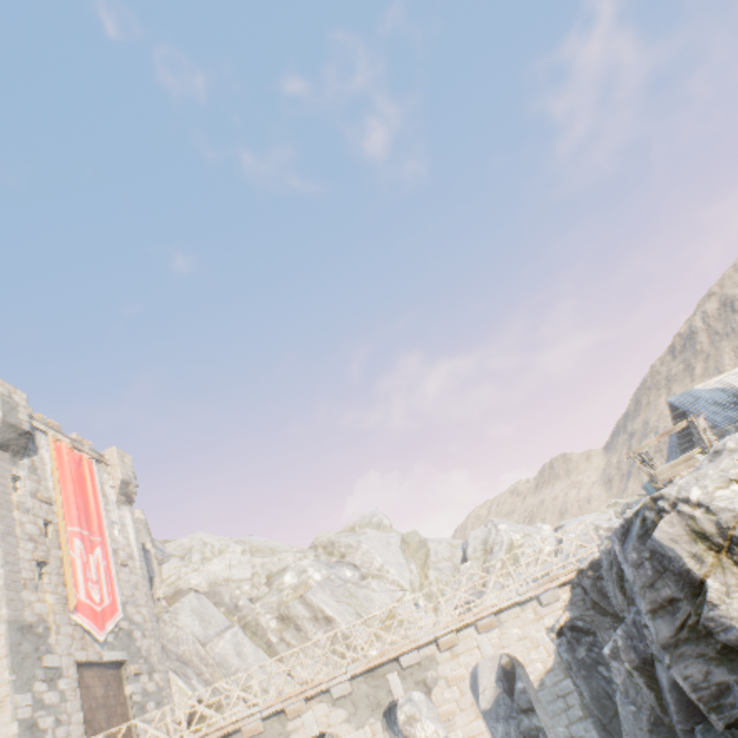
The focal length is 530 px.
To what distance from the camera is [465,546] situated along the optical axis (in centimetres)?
4256

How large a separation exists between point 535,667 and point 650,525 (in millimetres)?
8151

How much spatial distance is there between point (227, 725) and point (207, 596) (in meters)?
17.7

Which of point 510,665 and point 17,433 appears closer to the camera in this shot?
point 17,433

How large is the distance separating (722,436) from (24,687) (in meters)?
30.2

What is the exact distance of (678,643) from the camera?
32.2ft

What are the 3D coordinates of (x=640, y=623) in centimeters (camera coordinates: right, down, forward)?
(640, 602, 1161)

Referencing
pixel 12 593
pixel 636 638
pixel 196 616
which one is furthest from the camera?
pixel 196 616

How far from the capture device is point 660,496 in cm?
995

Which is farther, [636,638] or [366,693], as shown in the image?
[366,693]

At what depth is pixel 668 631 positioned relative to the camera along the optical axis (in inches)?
391

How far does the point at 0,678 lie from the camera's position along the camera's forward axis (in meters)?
15.8

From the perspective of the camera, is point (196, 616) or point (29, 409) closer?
point (29, 409)

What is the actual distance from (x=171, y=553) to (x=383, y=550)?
1503 centimetres

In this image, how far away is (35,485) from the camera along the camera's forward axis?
21294 mm

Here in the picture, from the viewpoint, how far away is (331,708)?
15934 mm

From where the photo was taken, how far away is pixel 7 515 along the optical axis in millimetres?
19001

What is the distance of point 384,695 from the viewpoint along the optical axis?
52.0 feet

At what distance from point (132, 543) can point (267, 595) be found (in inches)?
458

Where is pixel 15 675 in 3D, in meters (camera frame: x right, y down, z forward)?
(-10.77, 9.47, 15.94)

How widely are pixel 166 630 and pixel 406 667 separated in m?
17.4

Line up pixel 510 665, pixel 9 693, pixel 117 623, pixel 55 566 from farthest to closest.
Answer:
1. pixel 510 665
2. pixel 117 623
3. pixel 55 566
4. pixel 9 693

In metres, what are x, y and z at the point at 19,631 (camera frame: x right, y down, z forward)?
(-11.20, 8.56, 16.91)
